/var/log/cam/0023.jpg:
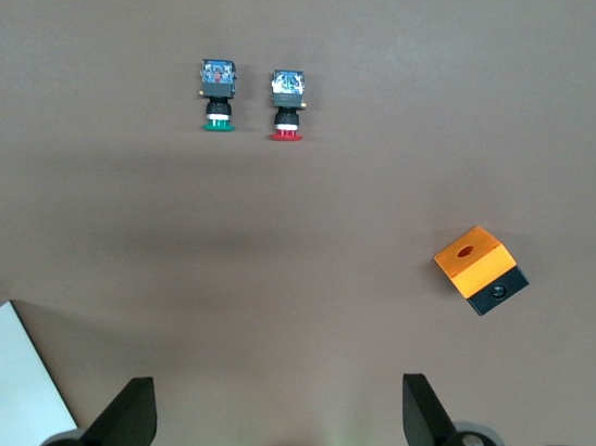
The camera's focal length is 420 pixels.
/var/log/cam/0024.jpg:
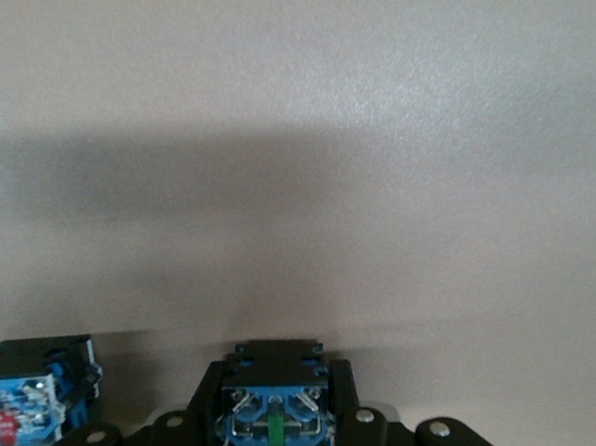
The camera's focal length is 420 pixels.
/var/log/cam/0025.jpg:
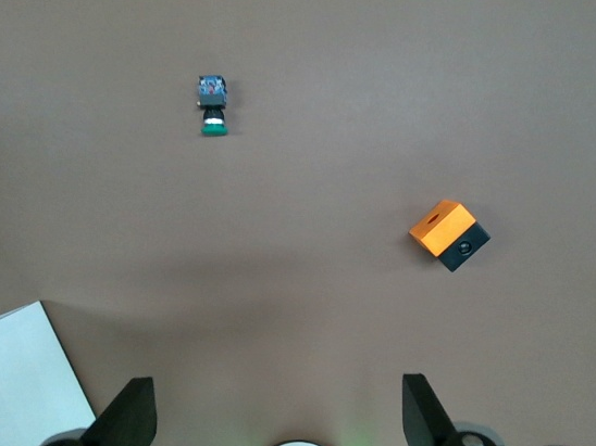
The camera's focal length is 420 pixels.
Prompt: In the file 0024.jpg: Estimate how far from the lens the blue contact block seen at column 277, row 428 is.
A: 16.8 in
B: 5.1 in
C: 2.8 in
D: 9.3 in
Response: B

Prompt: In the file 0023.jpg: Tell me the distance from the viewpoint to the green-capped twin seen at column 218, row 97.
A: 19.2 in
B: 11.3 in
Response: A

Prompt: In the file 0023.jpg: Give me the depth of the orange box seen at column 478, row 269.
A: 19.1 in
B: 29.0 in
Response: A

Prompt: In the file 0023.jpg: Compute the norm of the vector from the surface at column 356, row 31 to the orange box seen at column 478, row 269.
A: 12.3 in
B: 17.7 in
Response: A

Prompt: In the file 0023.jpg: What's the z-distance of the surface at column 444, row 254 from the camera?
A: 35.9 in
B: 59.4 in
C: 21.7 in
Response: C

